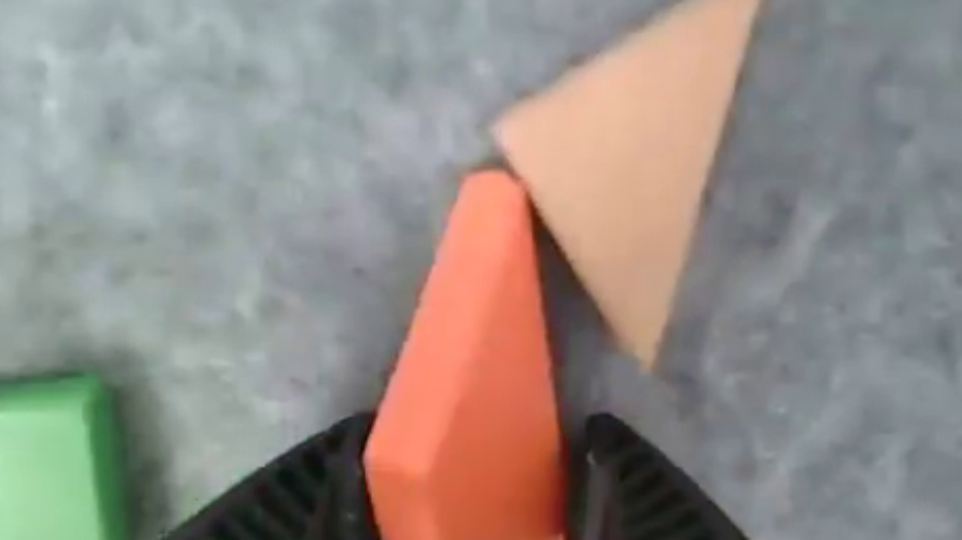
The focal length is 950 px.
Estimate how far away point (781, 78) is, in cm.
10.9
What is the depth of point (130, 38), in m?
0.10
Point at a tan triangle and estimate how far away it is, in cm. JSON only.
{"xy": [631, 176], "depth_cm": 10.3}
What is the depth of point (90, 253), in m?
0.11
